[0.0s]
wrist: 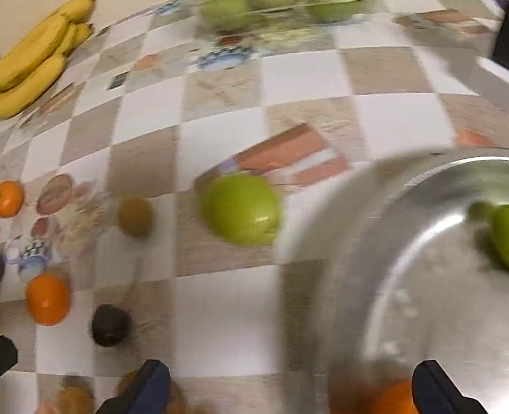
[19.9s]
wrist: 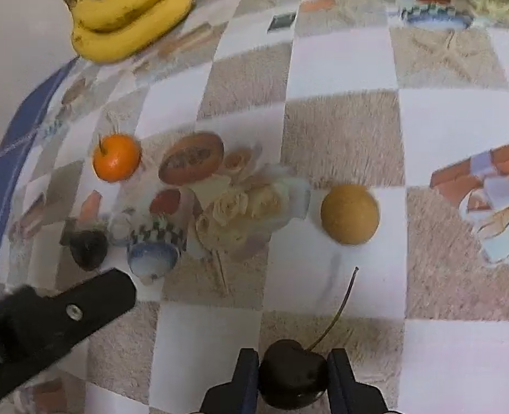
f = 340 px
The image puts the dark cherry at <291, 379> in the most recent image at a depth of 4.2 in.
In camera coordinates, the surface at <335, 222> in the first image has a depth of 7.6 in.
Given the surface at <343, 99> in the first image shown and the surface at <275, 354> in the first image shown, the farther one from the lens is the surface at <343, 99> in the first image shown.
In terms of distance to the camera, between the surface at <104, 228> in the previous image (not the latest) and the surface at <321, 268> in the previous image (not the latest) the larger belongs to the surface at <104, 228> in the previous image (not the latest).
